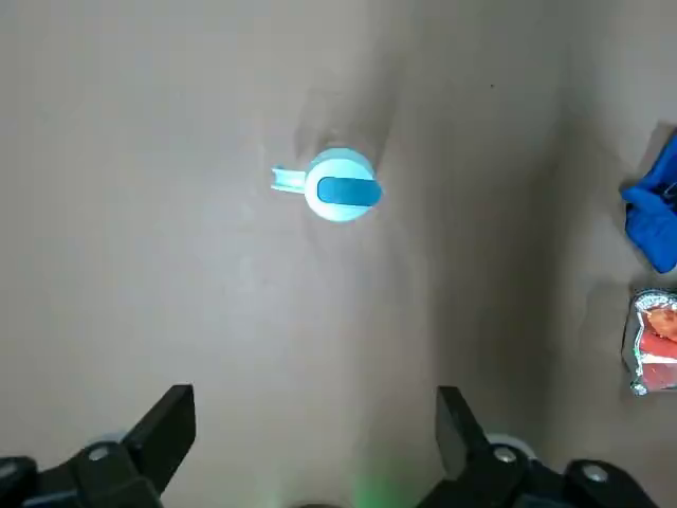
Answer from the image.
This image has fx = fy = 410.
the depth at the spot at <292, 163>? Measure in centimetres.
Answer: 52.3 centimetres
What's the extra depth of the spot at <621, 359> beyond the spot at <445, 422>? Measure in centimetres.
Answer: 48.3 centimetres
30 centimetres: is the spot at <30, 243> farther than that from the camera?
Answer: Yes
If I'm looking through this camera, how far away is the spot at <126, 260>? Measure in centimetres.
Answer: 55.6 centimetres
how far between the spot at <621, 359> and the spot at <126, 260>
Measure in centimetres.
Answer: 72.9 centimetres
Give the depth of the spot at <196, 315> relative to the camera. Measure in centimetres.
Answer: 58.0 centimetres
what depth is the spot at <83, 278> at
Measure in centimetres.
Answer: 56.2 centimetres
